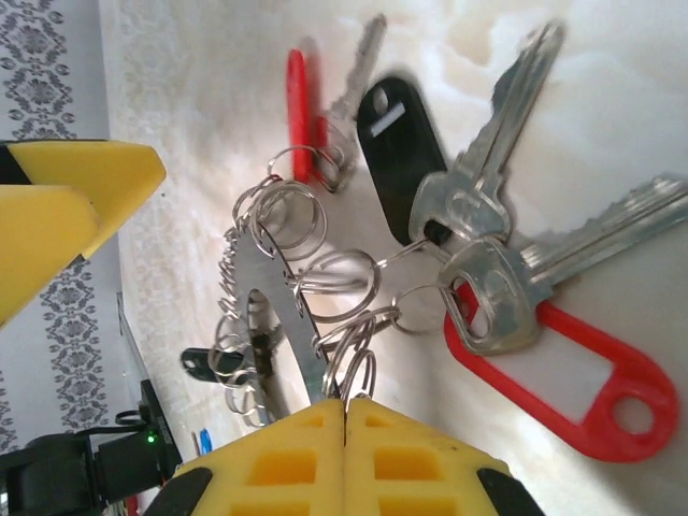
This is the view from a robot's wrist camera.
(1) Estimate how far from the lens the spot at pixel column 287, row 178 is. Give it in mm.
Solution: 169
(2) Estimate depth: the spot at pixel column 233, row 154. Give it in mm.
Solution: 212
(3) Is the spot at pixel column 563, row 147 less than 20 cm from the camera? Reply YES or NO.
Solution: YES
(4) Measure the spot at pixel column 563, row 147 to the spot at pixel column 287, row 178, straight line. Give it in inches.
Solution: 4.4
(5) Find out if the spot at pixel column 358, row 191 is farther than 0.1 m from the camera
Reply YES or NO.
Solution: YES
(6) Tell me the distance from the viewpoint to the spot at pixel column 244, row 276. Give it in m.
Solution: 0.179
